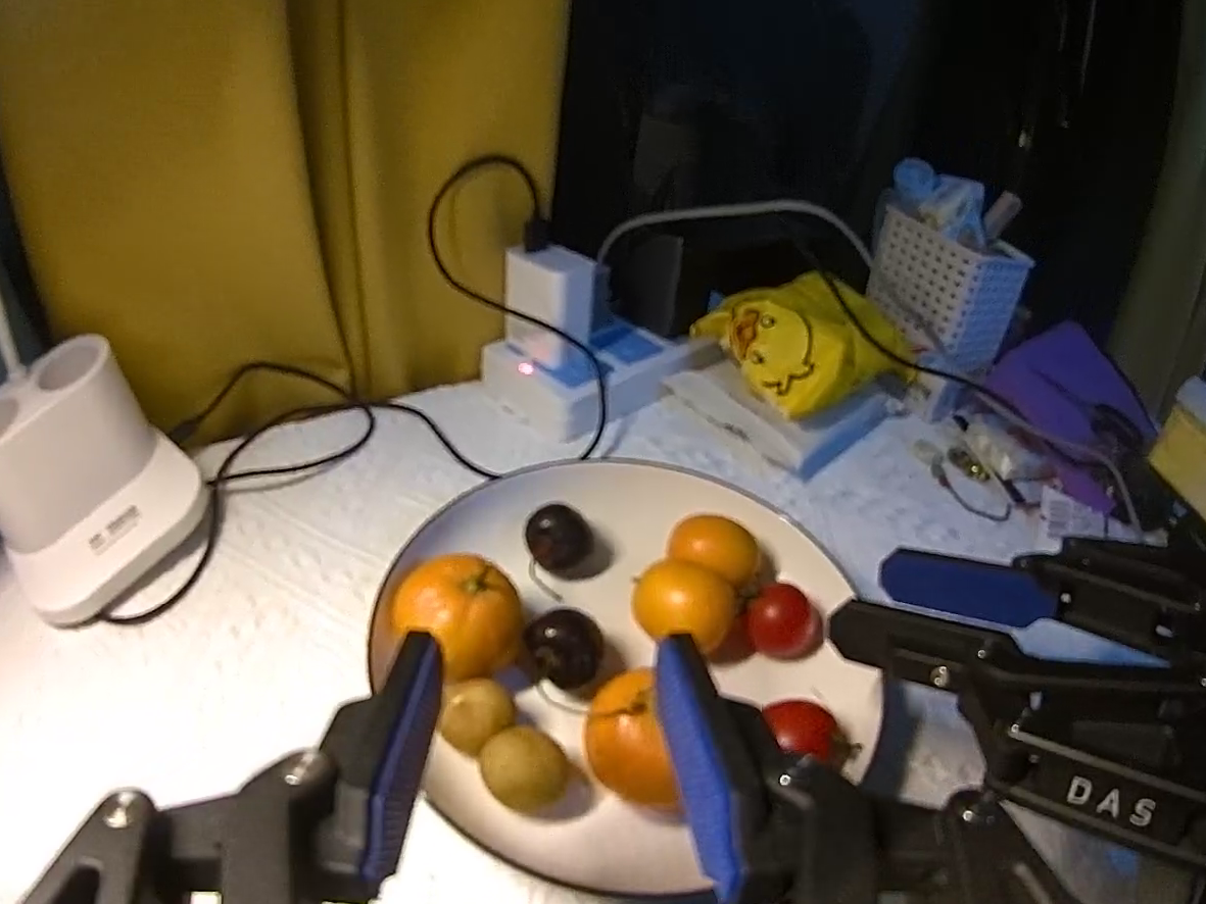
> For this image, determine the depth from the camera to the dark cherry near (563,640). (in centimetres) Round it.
Around 20 centimetres.
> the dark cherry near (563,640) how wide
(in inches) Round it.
1 inch
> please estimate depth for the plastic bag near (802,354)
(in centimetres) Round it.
I'd say 31 centimetres.
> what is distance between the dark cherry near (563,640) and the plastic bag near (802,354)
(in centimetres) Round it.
21 centimetres
